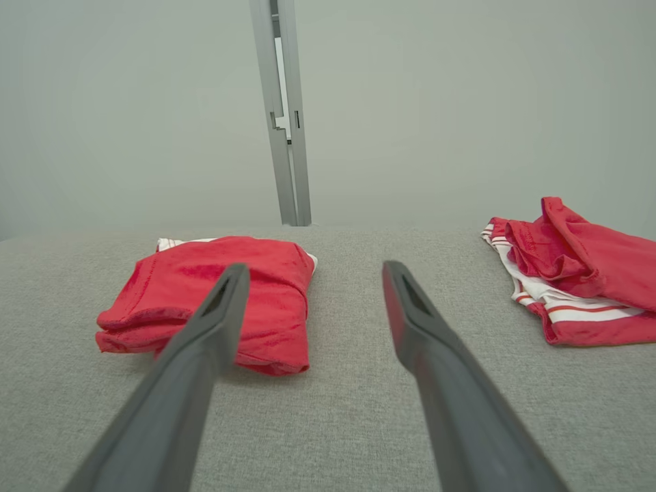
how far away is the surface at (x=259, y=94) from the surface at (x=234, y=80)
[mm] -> The distance is about 61 mm.
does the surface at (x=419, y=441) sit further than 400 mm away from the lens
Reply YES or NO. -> NO
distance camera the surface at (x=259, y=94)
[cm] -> Roughly 71.0 cm.
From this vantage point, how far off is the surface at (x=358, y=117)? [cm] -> That's 70.7 cm.
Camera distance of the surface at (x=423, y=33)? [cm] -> Around 62.5 cm.
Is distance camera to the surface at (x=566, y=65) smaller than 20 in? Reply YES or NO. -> NO
